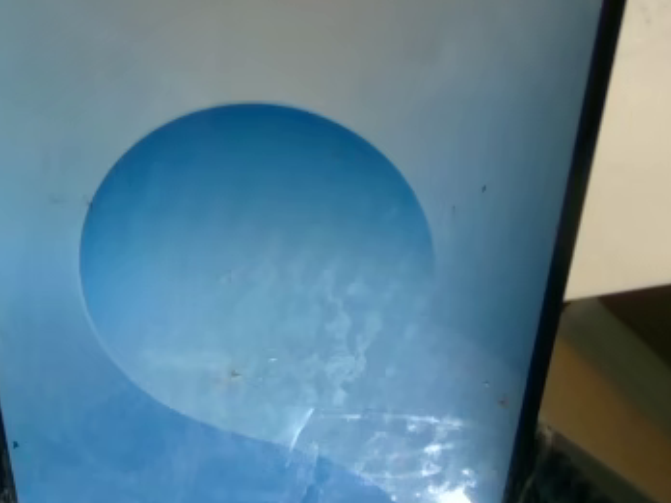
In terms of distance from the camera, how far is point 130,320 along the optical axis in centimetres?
7.1

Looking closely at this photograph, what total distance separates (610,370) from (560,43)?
1.060 meters

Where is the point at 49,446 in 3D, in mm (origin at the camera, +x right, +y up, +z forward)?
(-36, -24, 75)

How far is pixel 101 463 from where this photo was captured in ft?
0.254

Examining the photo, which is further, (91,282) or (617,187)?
(617,187)

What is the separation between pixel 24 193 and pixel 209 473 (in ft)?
0.139

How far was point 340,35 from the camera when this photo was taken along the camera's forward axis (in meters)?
0.062

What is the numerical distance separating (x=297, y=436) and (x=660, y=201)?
1.882 feet

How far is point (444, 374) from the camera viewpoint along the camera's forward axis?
78mm

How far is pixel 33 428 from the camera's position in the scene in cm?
7.4

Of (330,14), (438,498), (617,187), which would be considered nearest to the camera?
(330,14)

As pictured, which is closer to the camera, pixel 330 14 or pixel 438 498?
pixel 330 14

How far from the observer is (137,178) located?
65 millimetres

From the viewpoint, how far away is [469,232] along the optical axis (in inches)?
2.83

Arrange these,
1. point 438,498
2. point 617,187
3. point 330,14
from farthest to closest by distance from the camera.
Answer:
point 617,187 > point 438,498 > point 330,14

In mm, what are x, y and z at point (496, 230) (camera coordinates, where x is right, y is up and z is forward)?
(18, 2, 72)

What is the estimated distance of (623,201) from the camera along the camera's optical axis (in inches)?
24.22

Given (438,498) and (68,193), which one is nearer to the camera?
(68,193)

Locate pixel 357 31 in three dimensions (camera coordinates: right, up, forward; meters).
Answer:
(0.002, 0.022, 0.062)

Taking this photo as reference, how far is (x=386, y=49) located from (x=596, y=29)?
0.83 inches

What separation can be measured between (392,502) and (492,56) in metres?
0.057

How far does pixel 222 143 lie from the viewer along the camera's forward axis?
65 mm
